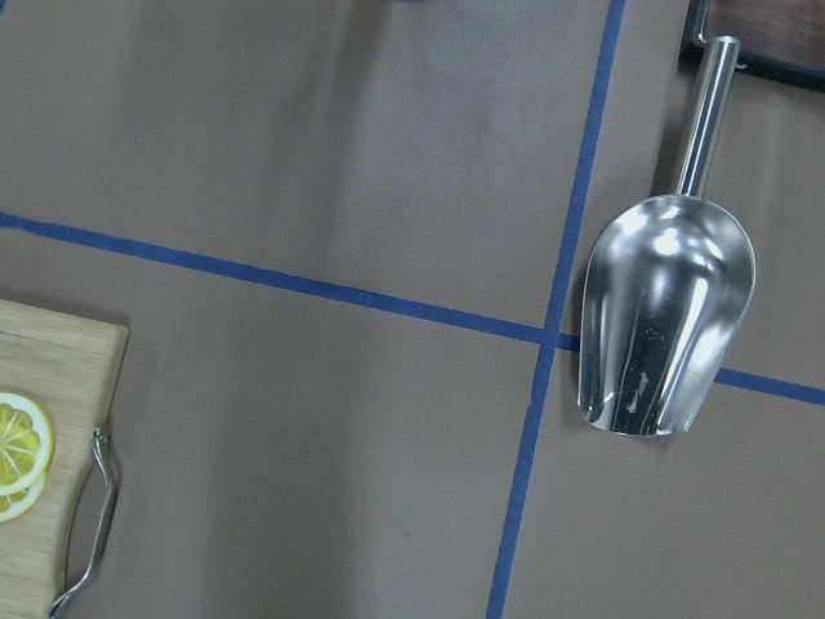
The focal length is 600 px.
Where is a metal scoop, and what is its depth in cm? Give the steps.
Position in the image: (667, 323)
Edges: (623, 212), (755, 273)
Size in pixels = sqrt((755 - 623)^2 + (273 - 212)^2) = 145 px
Real size ≈ 8.3 cm
Depth = focal length * real size / size in pixels = 600 * 8.3 / 145 = 34.3 cm
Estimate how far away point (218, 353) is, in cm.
37.6
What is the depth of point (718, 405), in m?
0.38
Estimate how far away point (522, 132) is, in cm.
39.1
